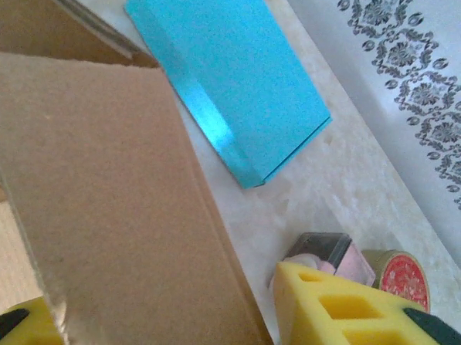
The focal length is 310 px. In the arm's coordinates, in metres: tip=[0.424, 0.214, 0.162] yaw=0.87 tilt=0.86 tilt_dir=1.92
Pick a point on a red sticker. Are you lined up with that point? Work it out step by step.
Red sticker: pixel (403, 279)
Going straight down, the gripper lands at: (216, 277)
Offset right in the image: about 0.305 m
Offset up in the image: about -0.029 m
Image right, in the arm's axes = (cos(yaw), sin(yaw)) = (cos(0.87), sin(0.87)) = (0.645, 0.764)
Image up, in the arm's axes = (-sin(yaw), cos(yaw)) = (-0.764, 0.645)
Move = offset right * image right + offset up * image up = 0.305 * (0.645, 0.764) + (-0.029) * (-0.764, 0.645) = (0.219, 0.214) m
Goal = tip + move = (0.424, 0.214) + (0.219, 0.214) = (0.643, 0.428) m
Distance to move = sqrt(0.219^2 + 0.214^2) = 0.306 m
Lined up (within 0.02 m)? 0.306 >= 0.02, so no
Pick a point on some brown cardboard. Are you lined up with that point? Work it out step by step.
Brown cardboard: pixel (133, 258)
Going straight down, the gripper lands at: (216, 277)
Offset right in the image: about -0.034 m
Offset up in the image: about 0.008 m
Image right, in the arm's axes = (cos(yaw), sin(yaw)) = (cos(0.87), sin(0.87)) = (0.645, 0.764)
Image up, in the arm's axes = (-sin(yaw), cos(yaw)) = (-0.764, 0.645)
Move = offset right * image right + offset up * image up = -0.034 * (0.645, 0.764) + 0.008 * (-0.764, 0.645) = (-0.028, -0.021) m
Goal = tip + move = (0.424, 0.214) + (-0.028, -0.021) = (0.396, 0.193) m
Distance to move = sqrt((-0.028)^2 + (-0.021)^2) = 0.035 m
Lined up (within 0.02 m)? 0.035 >= 0.02, so no
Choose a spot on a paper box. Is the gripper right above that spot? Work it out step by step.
Paper box: pixel (226, 57)
Going straight down, the gripper lands at: (216, 277)
Offset right in the image: about 0.079 m
Offset up in the image: about 0.171 m
Image right, in the arm's axes = (cos(yaw), sin(yaw)) = (cos(0.87), sin(0.87)) = (0.645, 0.764)
Image up, in the arm's axes = (-sin(yaw), cos(yaw)) = (-0.764, 0.645)
Move = offset right * image right + offset up * image up = 0.079 * (0.645, 0.764) + 0.171 * (-0.764, 0.645) = (-0.080, 0.171) m
Goal = tip + move = (0.424, 0.214) + (-0.080, 0.171) = (0.344, 0.385) m
Distance to move = sqrt((-0.080)^2 + 0.171^2) = 0.189 m
Lined up (within 0.02 m)? 0.189 >= 0.02, so no
